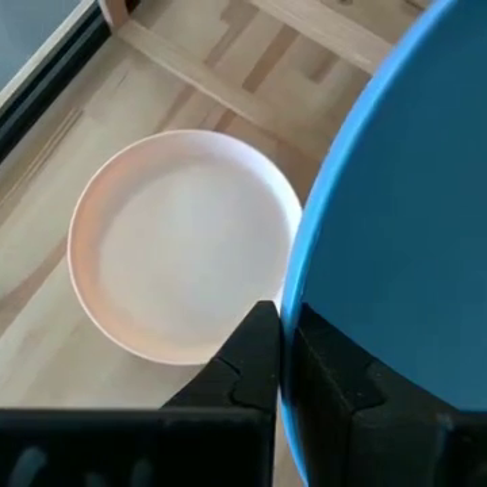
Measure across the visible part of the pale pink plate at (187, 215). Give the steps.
Real span ≈ 18.5 cm
Opposite edges: (89, 314), (275, 167)
Span in the image = √((275 − 89)² + (314 − 167)²) = 237 px
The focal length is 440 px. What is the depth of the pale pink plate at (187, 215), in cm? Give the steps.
Distance = focal length × real span / span in the image = 440 × 18.5 / 237 = 34.3 cm
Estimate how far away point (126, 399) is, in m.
0.34
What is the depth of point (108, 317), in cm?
33.6
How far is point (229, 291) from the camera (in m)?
0.35
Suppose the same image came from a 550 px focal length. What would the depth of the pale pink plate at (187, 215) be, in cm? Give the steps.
Distance = focal length × real span / span in the image = 550 × 18.5 / 237 = 42.9 cm
